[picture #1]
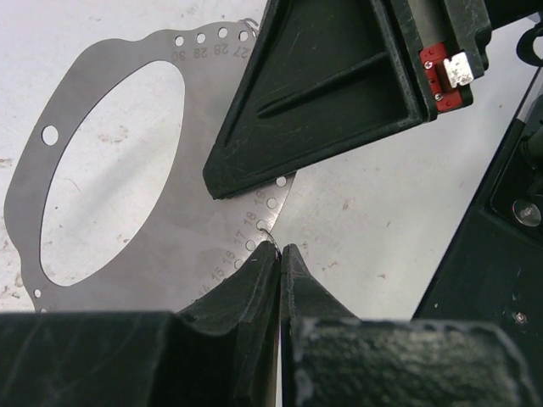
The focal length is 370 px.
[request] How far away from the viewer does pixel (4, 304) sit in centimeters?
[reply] About 26.8 cm from the camera.
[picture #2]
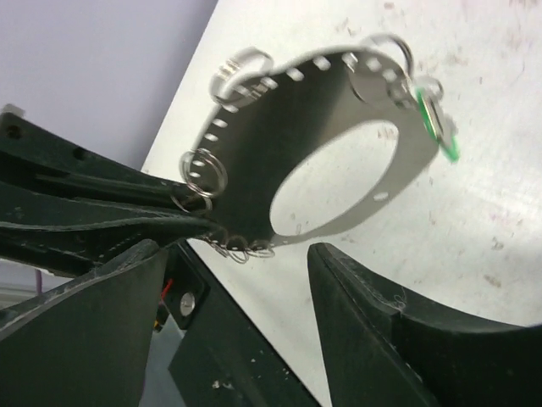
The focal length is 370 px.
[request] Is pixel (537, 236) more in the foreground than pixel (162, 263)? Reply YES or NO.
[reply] NO
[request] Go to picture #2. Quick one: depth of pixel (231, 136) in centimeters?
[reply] 15.1 cm.
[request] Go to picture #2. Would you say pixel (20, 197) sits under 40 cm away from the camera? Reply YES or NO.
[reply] YES
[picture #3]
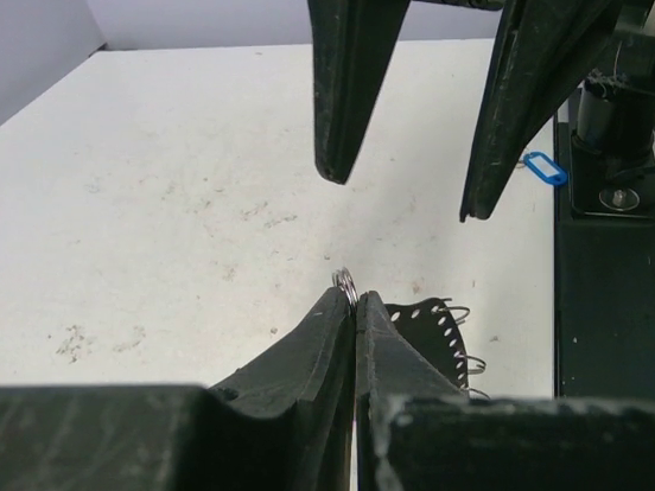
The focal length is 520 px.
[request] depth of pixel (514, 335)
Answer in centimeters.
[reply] It's about 33.7 cm away.
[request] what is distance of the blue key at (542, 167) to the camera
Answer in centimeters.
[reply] Approximately 44.9 cm.
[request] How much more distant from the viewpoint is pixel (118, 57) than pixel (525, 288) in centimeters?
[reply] It's 46.4 cm deeper.
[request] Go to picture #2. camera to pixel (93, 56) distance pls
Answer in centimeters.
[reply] 60.6 cm, roughly.
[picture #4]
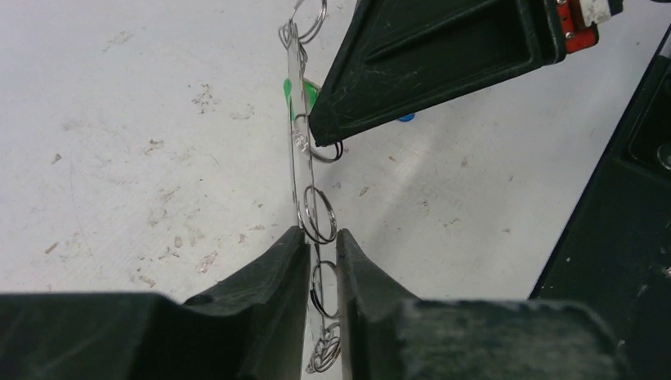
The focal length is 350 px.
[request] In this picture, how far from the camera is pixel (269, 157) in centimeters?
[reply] About 33.3 cm.
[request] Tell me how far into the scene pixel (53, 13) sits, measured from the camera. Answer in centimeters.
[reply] That's 42.2 cm.
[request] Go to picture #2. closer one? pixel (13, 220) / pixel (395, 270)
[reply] Pixel (13, 220) sits closer.
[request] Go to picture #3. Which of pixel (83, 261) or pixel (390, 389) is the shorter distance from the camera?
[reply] Closer: pixel (390, 389)
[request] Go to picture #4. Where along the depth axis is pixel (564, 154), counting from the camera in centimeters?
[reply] I'd say 32.7 cm.
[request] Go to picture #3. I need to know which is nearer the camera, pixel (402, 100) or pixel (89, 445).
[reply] Looks like pixel (89, 445).
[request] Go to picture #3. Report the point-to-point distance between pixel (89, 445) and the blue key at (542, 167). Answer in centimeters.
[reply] I get 47.3 cm.
